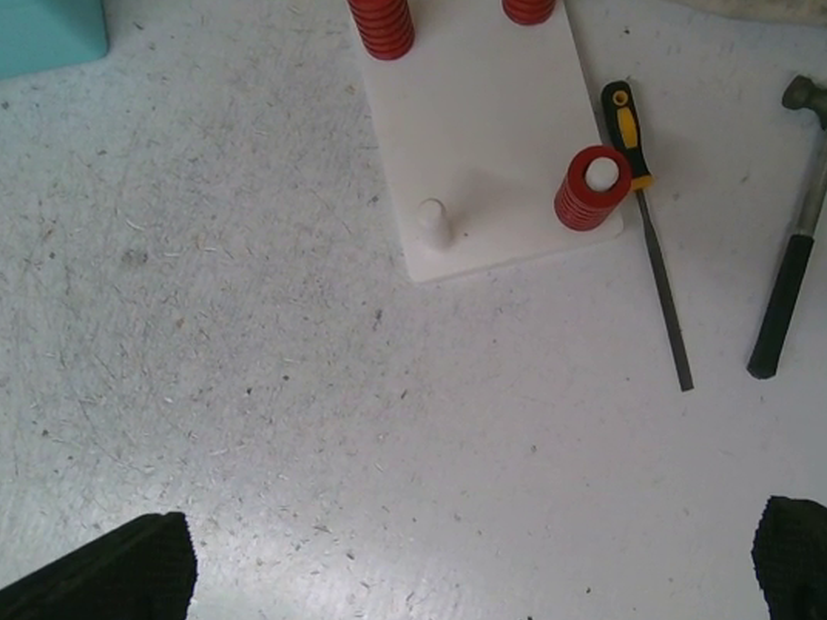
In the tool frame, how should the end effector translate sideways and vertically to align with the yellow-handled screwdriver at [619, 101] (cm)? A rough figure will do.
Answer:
8 centimetres right / 4 centimetres up
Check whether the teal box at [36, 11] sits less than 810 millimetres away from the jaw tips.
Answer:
yes
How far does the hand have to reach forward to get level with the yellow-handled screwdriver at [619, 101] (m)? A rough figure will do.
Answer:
0.28 metres
